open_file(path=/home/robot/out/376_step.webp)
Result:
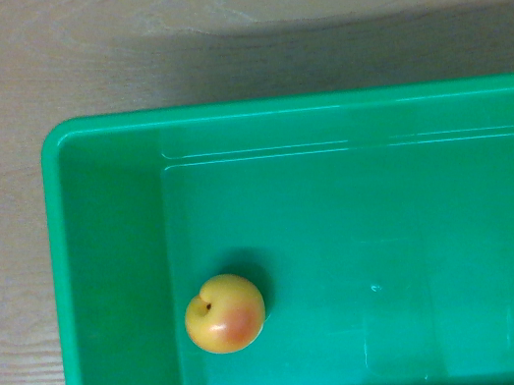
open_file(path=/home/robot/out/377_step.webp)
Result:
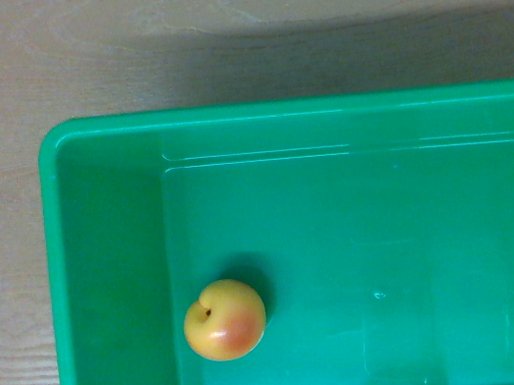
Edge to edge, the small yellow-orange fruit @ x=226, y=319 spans 5.6 cm.
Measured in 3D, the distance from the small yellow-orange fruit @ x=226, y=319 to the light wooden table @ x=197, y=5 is 24.8 cm.
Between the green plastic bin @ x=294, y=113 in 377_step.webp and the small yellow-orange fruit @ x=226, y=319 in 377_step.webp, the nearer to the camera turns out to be the green plastic bin.
